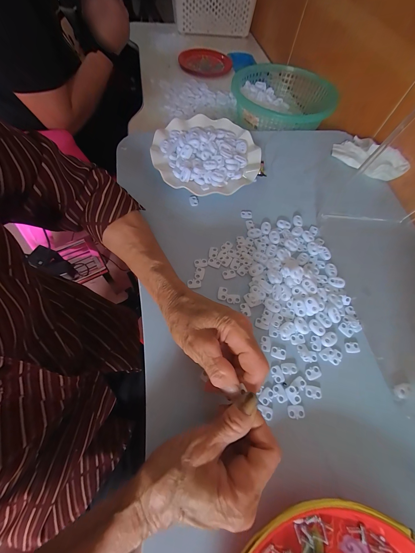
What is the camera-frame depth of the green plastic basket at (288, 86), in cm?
53.6
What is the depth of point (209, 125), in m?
0.365
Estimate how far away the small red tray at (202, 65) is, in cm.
72.4
